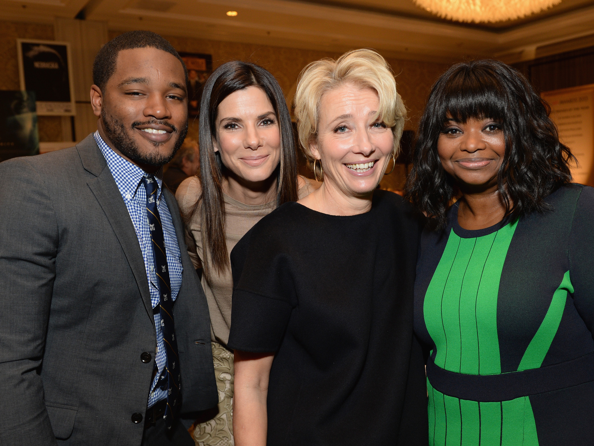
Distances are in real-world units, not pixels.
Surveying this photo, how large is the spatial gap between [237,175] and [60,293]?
80 centimetres

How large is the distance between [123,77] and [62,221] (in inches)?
20.5

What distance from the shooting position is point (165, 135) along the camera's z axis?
1.59 m

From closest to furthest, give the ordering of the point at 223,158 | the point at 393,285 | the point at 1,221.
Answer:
the point at 1,221 < the point at 393,285 < the point at 223,158

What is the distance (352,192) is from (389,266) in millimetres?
252

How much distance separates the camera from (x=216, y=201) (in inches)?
76.2

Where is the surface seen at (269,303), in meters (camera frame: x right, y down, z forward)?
(-0.07, 0.22, 1.33)

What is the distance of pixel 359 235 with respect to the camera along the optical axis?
1463 mm

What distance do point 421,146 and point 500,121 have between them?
0.26 metres

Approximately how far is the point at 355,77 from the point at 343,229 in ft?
1.50

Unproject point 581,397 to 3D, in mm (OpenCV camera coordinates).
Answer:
(773, 472, 1295)

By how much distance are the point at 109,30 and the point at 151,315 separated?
669cm

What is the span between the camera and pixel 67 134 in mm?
6765

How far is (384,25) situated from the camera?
298 inches

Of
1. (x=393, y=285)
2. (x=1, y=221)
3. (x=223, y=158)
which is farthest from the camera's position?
(x=223, y=158)

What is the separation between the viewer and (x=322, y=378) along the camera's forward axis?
1.35m

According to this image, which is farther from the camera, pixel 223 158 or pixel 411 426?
pixel 223 158

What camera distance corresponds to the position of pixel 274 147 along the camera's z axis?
1867 mm

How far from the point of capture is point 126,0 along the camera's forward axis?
598cm

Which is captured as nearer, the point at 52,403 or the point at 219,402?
the point at 52,403

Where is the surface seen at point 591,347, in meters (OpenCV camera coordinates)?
(0.82, 0.35, 1.33)

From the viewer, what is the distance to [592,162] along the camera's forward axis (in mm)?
8686
